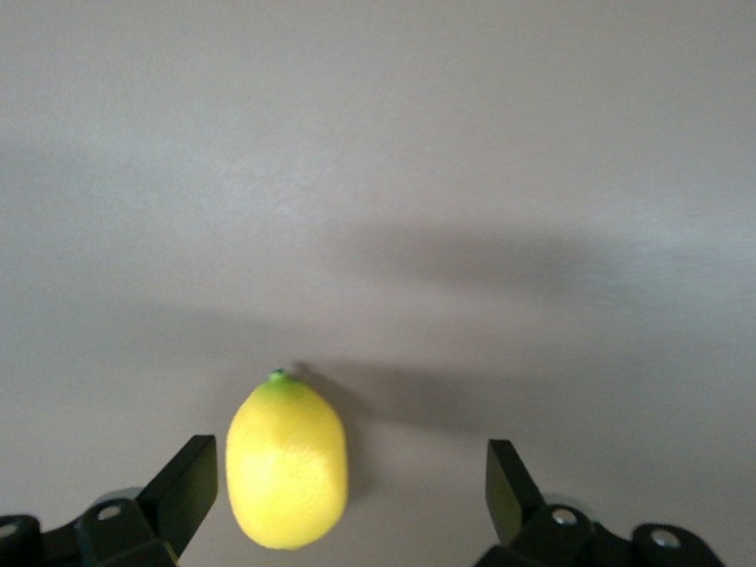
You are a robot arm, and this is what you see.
Query: whats the distance to the lemon located at (286, 464) from the gripper fingers
Give it in cm. Roughly is fine. Just the number.
Result: 7
